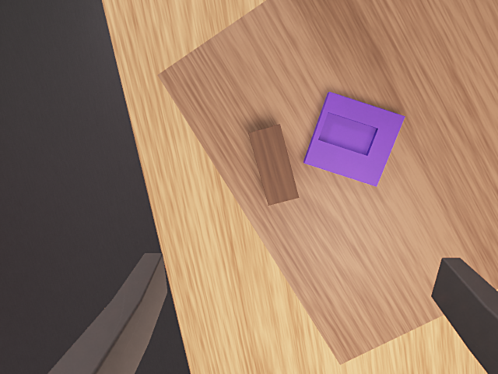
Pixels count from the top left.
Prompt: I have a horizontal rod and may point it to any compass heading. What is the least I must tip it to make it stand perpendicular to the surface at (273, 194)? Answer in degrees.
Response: 90 degrees.

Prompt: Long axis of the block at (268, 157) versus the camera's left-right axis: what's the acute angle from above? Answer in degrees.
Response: 74 degrees.

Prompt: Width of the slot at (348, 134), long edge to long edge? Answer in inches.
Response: 1.3 inches.

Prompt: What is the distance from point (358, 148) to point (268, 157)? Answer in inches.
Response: 4.4 inches.

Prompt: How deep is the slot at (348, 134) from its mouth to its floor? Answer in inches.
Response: 0.3 inches.

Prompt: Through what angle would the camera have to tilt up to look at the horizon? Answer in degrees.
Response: 79 degrees.

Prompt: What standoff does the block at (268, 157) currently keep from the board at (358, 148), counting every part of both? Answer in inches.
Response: 0.7 inches.

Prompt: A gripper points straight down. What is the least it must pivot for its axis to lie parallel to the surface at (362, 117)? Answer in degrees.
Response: 89 degrees.

